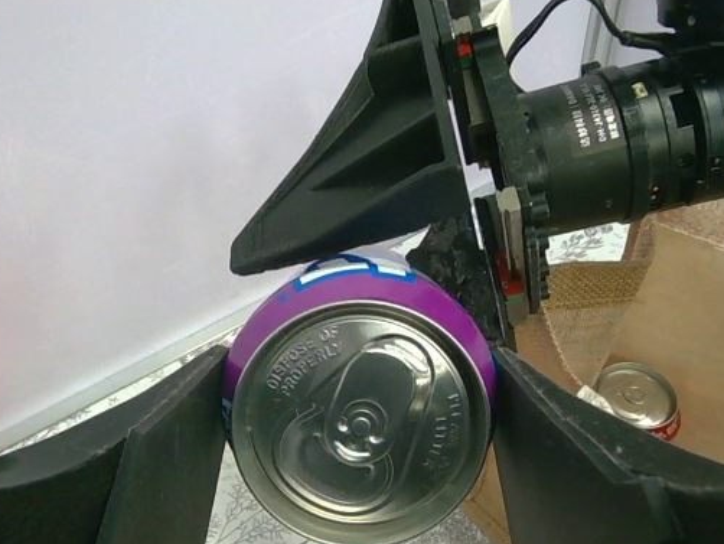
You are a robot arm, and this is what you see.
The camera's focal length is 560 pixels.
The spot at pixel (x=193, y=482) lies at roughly 4.5 in from the camera.
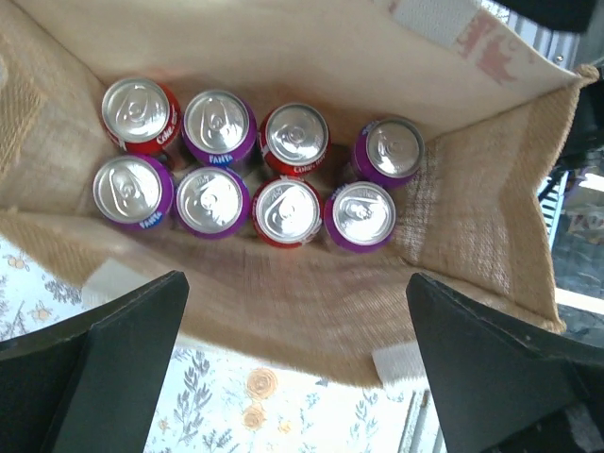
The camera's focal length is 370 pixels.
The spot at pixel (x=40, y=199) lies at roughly 8.6 in from the camera.
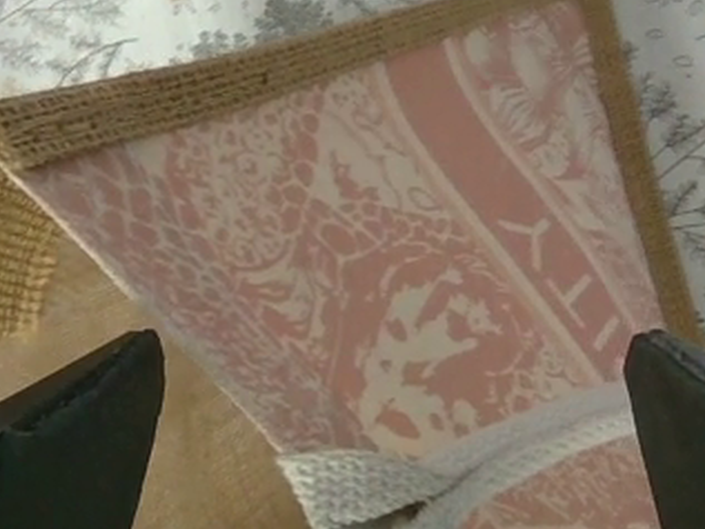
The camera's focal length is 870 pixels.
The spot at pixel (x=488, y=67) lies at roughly 10.6 in from the camera.
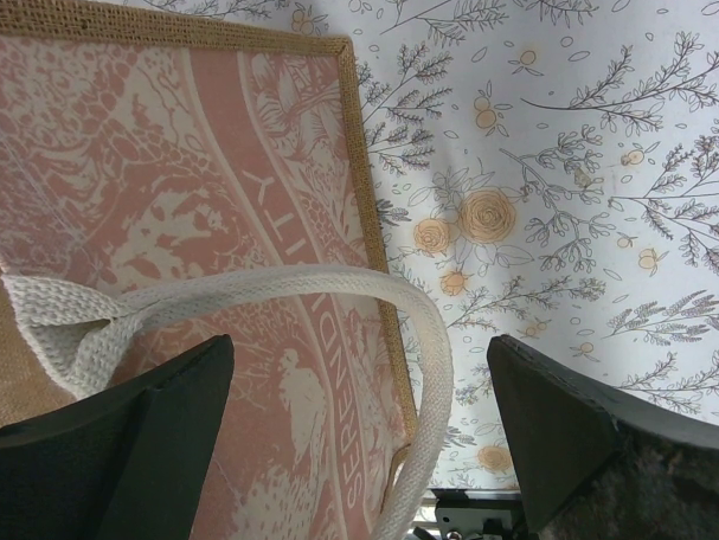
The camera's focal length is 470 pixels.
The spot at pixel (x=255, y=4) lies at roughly 12.8 in from the camera.
